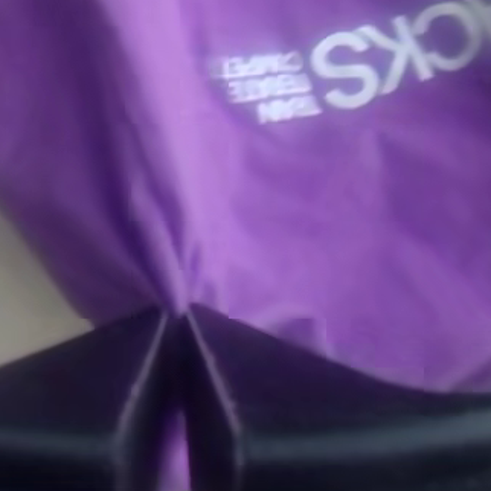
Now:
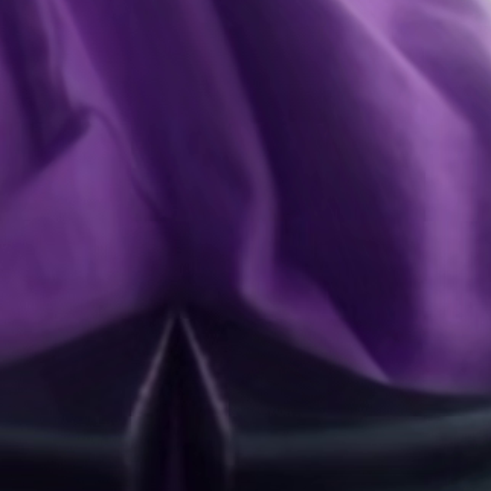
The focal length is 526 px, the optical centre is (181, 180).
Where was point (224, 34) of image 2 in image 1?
out of view
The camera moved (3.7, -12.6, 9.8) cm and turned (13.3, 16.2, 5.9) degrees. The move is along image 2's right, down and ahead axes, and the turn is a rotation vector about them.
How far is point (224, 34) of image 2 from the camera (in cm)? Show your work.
Match in image 1: out of view, so can't triangulate
Estimated depth ≈ 11.3 cm
